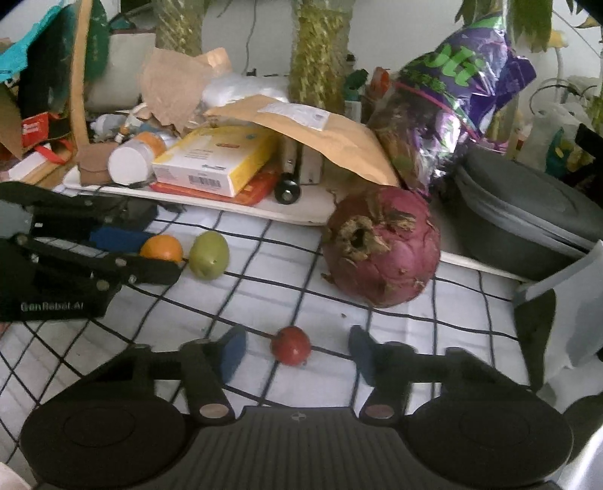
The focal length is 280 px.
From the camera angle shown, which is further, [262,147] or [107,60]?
[107,60]

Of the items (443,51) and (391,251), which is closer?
(391,251)

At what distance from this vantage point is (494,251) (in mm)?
174

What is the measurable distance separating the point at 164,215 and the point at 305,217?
13.7 cm

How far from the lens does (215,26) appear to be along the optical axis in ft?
2.203

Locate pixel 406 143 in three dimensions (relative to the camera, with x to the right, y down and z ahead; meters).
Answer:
(0.098, -0.108, 0.227)

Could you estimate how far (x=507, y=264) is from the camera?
17.2 cm

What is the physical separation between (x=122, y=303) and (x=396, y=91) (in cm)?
31.0

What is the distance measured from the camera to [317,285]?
19.4 centimetres

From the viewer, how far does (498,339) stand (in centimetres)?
15.8

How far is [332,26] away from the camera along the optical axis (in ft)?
0.788

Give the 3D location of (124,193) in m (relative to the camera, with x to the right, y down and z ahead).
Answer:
(-0.186, -0.073, 0.254)

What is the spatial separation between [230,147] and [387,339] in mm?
236

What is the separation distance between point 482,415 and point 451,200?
8.33 inches

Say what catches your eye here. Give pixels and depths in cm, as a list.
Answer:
- big dark-red scaly fruit (381, 249): 14.0 cm
- purple bag (452, 94): 18.7 cm
- orange fruit (162, 247): 17.5 cm
- small red fruit (291, 345): 14.6 cm
- grey case (520, 211): 15.0 cm

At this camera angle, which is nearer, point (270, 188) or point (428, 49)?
point (270, 188)

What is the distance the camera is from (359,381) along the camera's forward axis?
144 mm

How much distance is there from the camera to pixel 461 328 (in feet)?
0.547
